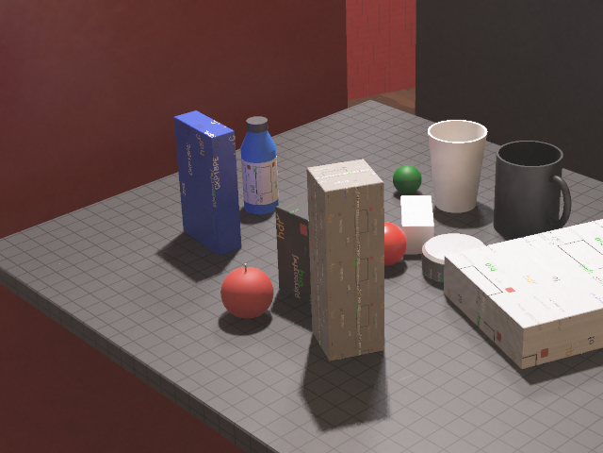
the ball near (407, 179) depth from viewpoint: 1.85 m
the bottle near (259, 168) camera range: 1.80 m
the box near (208, 181) depth: 1.69 m
distance from camera to the spot at pixel (442, 328): 1.54 m
the spot at pixel (387, 180) camera distance: 1.92 m
the spot at pixel (426, 303) depth: 1.59 m
the spot at pixel (482, 108)–the ball near (407, 179) distance: 0.41 m
